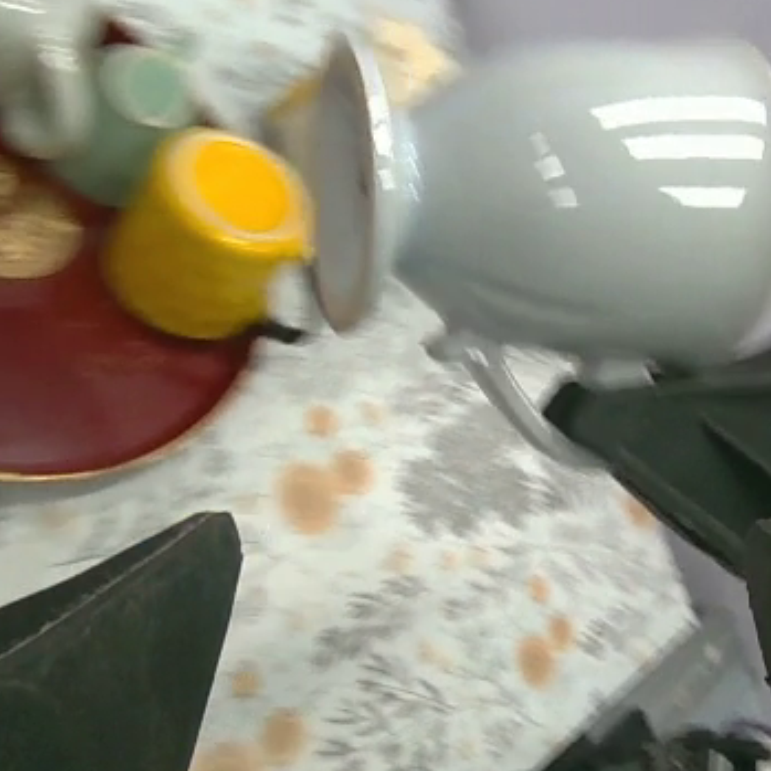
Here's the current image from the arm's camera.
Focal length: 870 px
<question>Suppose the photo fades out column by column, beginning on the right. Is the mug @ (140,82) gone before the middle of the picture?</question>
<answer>No.</answer>
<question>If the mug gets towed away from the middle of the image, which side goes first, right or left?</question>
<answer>Left.</answer>
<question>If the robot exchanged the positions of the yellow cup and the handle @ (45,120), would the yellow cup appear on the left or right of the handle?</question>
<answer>Left.</answer>
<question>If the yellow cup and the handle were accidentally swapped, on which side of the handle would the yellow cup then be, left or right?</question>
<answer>Left.</answer>
